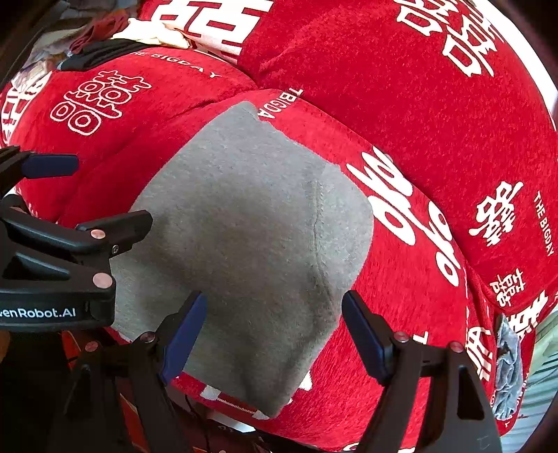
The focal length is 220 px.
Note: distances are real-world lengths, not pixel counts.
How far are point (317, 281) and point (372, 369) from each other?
0.097 m

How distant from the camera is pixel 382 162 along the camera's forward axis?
0.406m

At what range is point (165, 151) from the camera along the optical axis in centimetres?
23.8

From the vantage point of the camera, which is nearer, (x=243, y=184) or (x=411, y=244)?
(x=243, y=184)

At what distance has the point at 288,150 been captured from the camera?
0.239m

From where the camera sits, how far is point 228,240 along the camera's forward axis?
0.517 ft

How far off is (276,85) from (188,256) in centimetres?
46.6

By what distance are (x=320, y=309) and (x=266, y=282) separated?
0.046 metres

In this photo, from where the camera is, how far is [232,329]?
0.142m

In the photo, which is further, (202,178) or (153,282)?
(202,178)

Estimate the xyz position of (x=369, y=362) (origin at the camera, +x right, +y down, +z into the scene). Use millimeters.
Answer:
(41, 53, 73)

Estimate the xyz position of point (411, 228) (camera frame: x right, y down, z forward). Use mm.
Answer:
(251, -18, 334)

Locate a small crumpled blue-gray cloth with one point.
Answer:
(507, 369)

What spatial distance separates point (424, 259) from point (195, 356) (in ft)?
1.223

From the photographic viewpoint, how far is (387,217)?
0.314 m

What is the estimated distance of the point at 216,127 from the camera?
20.5 centimetres

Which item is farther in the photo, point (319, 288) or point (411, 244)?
point (411, 244)

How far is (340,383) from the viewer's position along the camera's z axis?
0.188 m
